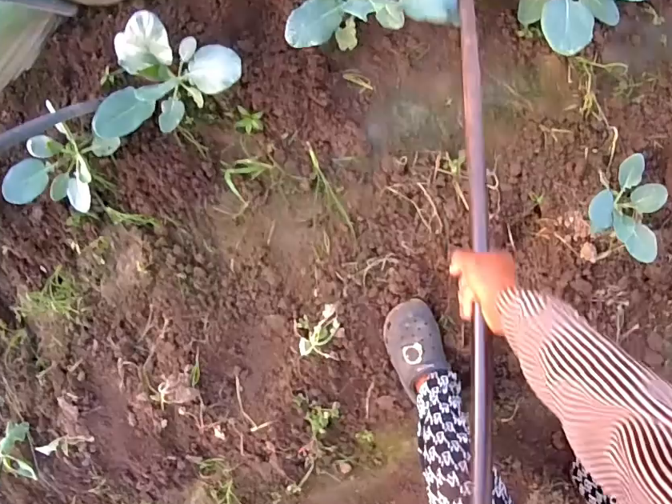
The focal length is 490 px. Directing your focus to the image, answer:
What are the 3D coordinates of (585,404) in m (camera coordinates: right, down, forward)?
(0.192, 0.118, 0.334)

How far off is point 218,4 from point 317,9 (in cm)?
24.4

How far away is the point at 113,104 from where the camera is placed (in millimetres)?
783

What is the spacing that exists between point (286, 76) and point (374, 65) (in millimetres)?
177

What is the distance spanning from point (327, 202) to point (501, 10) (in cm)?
52.9

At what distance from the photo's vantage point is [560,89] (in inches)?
35.36

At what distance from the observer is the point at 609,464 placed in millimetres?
318

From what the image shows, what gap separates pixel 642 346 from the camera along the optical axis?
0.936 metres

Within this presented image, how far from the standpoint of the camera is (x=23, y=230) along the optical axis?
974 millimetres

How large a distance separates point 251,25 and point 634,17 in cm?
81.1

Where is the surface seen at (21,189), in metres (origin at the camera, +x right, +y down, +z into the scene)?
(-0.626, -0.132, 0.820)

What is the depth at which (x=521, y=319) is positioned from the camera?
45.0 cm

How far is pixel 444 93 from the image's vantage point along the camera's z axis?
936mm

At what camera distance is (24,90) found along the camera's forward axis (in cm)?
92.6

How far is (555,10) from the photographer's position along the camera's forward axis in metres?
0.741

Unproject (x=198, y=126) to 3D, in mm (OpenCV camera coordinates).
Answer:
(-285, -256, 959)
